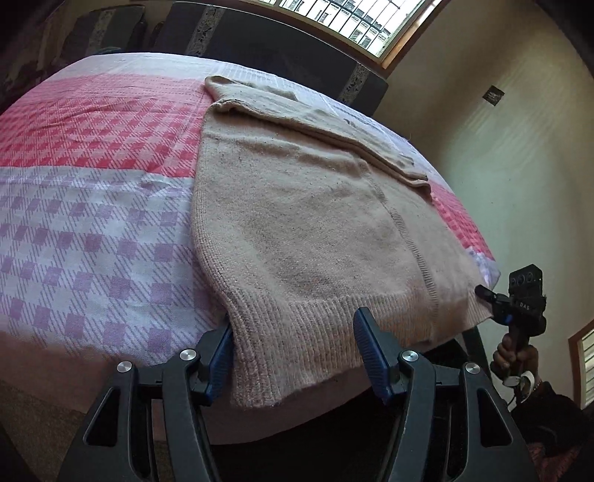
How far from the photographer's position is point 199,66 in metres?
0.348

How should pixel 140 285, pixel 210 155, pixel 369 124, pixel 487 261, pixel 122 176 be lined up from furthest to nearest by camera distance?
1. pixel 369 124
2. pixel 487 261
3. pixel 210 155
4. pixel 122 176
5. pixel 140 285

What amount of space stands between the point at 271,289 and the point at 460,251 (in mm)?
380

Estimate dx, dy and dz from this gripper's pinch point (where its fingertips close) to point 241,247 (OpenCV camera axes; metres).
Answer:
(-0.034, -0.037, 0.006)

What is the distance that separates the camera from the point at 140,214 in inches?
4.86

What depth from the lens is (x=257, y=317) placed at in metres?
0.108

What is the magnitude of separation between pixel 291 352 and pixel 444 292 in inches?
8.21

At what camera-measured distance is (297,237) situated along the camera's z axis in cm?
17.0

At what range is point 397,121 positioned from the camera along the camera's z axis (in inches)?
62.05

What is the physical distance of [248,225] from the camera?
0.153 metres

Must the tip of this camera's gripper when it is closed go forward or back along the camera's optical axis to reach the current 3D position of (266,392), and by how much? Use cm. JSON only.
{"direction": "back", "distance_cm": 3.7}

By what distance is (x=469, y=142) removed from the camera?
4.236 ft

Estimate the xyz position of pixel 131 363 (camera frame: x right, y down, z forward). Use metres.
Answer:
(-0.065, 0.043, 0.063)

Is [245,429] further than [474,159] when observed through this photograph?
No

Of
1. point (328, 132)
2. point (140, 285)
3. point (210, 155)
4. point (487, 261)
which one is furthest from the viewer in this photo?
point (487, 261)

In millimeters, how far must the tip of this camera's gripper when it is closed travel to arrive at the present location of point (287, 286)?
17

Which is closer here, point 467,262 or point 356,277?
point 356,277

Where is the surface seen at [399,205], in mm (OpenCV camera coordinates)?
(144, -66, 298)

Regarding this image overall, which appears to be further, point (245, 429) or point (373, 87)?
point (373, 87)

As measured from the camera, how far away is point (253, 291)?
11.7cm

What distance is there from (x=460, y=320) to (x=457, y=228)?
0.277 m

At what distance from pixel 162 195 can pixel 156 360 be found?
0.112 meters

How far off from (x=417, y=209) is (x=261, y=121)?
27.4 centimetres

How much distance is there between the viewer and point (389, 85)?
1338 millimetres

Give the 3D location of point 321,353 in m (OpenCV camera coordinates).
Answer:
(0.014, 0.060, 0.124)

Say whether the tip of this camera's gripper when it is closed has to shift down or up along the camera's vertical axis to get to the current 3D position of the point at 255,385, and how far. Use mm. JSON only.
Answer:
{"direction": "down", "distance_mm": 28}
